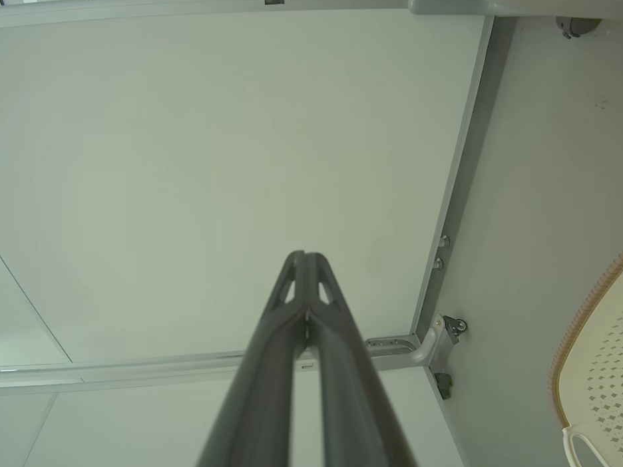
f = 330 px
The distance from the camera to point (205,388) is 98.3 centimetres.
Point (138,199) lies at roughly 76.0 centimetres from the camera.
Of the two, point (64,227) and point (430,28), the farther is point (64,227).
